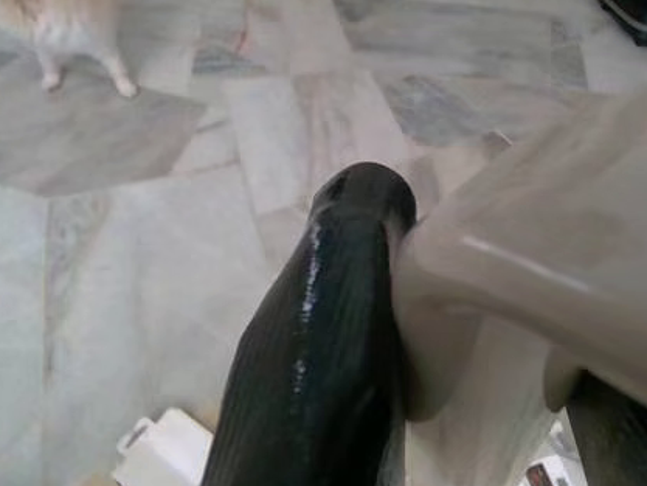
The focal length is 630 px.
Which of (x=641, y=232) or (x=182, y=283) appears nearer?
(x=641, y=232)

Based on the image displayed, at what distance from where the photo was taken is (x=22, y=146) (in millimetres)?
1098

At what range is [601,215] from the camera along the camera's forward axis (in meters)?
0.075

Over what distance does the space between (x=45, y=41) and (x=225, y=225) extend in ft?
1.361

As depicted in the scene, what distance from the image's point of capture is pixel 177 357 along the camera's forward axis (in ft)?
2.874

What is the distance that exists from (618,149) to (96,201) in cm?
103.4

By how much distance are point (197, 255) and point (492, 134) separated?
0.596 m

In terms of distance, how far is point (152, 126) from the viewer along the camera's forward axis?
114.3cm

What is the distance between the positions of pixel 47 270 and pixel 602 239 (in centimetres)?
98.1

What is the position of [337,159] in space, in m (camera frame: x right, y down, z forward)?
(0.026, -0.152, 1.111)

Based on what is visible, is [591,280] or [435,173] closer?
[591,280]

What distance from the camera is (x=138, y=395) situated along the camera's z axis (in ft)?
2.770

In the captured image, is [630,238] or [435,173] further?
[435,173]

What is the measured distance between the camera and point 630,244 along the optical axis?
0.231ft

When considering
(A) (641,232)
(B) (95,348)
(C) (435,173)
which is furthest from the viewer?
(C) (435,173)

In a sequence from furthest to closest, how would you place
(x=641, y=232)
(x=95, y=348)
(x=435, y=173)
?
(x=435, y=173) > (x=95, y=348) > (x=641, y=232)

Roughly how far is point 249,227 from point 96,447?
0.374 meters

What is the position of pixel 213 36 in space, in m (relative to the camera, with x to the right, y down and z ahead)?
(-0.233, -0.441, 1.320)

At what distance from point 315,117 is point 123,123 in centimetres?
34.5

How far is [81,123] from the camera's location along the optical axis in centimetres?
114.1

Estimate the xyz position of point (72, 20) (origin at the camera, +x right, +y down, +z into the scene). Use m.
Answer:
(-0.399, -0.355, 1.008)

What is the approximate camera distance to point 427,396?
7.8 cm

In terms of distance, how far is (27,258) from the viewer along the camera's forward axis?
96.6 centimetres
